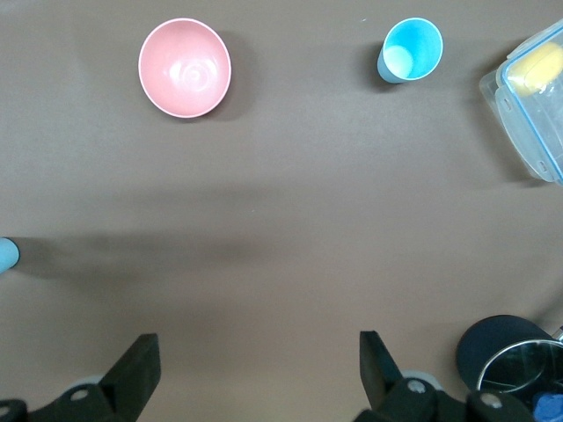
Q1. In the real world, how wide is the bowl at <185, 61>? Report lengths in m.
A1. About 0.133 m, judging by the image.

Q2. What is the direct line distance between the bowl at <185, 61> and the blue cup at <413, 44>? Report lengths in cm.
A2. Approximately 34.1 cm.

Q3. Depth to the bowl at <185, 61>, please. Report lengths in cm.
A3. I'd estimate 51.8 cm.

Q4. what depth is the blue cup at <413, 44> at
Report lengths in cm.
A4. About 49.0 cm from the camera.

